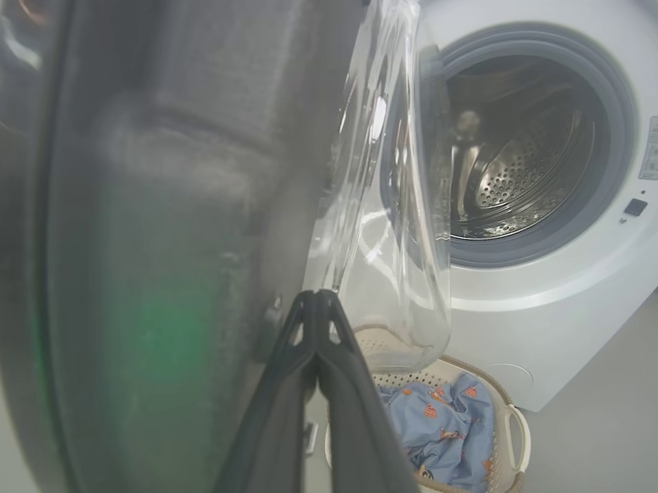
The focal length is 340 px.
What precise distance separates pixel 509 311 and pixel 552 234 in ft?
0.476

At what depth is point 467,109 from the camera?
44.8 cm

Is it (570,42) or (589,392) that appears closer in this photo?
(570,42)

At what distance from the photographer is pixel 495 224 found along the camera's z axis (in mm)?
535

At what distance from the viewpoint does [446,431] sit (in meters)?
0.518

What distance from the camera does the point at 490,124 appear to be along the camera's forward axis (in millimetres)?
456

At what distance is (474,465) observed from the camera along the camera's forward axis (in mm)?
503

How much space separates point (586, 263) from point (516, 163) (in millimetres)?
194

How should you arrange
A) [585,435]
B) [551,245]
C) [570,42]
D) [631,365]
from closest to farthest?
[570,42] < [551,245] < [585,435] < [631,365]

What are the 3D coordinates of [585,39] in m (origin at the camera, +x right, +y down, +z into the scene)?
(0.290, -0.235, 0.369)

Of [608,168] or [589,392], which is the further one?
[589,392]

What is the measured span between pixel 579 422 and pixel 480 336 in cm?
33.1

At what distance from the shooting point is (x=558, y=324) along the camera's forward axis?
561 mm

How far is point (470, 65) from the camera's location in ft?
1.341

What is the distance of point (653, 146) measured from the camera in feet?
1.353

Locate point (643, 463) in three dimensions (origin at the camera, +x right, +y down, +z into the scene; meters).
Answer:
(0.611, 0.423, 0.639)

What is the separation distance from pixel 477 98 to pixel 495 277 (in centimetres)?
28.9

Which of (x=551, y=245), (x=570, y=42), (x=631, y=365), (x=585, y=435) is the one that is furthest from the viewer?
(x=631, y=365)

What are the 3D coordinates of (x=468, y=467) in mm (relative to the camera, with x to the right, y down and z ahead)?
(206, 328, 504)

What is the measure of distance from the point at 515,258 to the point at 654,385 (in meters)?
0.682

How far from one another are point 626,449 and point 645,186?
0.560m

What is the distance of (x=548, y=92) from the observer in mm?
410

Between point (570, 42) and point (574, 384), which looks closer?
point (570, 42)
